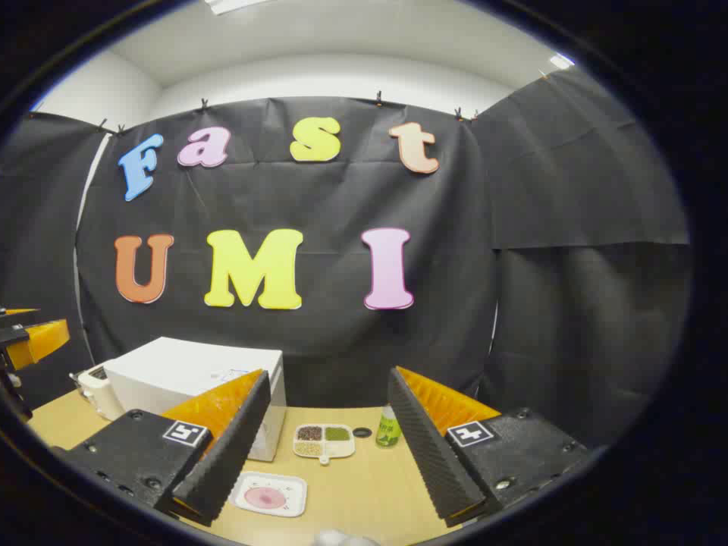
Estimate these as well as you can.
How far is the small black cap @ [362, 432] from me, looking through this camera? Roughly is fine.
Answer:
About 22 inches
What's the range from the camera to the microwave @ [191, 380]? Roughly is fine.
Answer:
About 14 inches
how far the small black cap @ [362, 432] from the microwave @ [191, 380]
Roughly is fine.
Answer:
About 19 inches
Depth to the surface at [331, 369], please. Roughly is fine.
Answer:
About 32 inches
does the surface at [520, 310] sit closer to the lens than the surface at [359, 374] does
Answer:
Yes
